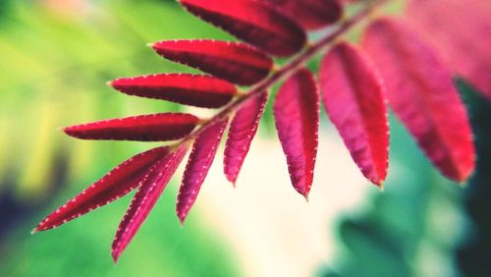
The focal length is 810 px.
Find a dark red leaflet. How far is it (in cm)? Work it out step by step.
Location: (422, 95)
Edge pixels: (379, 21), (467, 176)
Span in the image = √((467 − 379)² + (176 − 21)²) = 178 px
True span ≈ 3.0 cm
Distance from the camera = focal length × true span ÷ span in the image = 810 × 3.0 ÷ 178 = 13.7 cm
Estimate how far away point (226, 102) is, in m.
0.12
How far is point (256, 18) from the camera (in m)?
0.13
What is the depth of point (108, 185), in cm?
11.2
